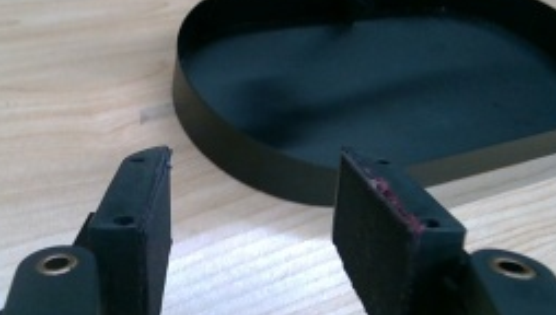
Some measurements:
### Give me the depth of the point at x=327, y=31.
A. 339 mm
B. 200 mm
A

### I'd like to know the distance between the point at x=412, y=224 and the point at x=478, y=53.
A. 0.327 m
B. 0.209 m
A

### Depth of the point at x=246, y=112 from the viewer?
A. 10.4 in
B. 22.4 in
A

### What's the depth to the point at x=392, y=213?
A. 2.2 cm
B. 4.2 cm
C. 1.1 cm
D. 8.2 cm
D

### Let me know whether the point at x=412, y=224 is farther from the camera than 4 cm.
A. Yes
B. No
A

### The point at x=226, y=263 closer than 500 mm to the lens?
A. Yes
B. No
A

